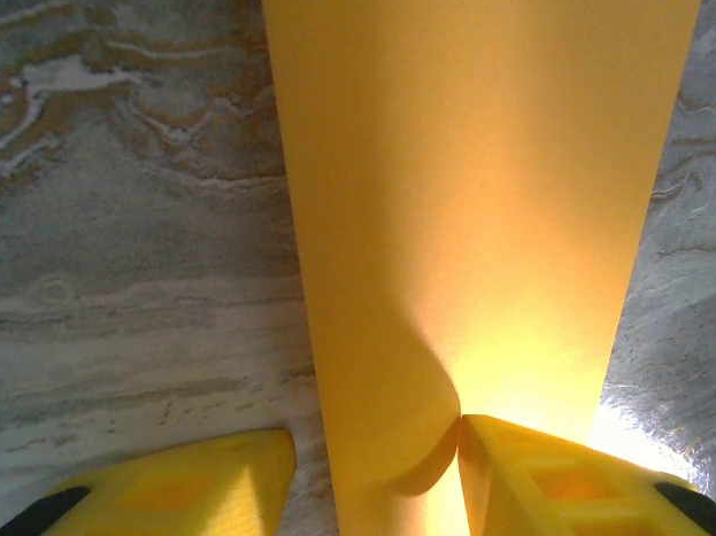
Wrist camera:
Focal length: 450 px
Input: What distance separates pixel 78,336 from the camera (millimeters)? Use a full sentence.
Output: Looking through the camera, pixel 78,336 is about 64 millimeters away.
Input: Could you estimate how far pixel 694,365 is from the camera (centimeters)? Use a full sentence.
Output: The camera sees pixel 694,365 at a depth of 16.2 centimeters.
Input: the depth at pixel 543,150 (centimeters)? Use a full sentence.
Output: The camera sees pixel 543,150 at a depth of 8.3 centimeters.
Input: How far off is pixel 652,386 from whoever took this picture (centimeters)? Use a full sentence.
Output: Looking through the camera, pixel 652,386 is about 15.4 centimeters away.
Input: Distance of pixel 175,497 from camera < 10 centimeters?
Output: yes
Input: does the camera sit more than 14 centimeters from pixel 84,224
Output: no
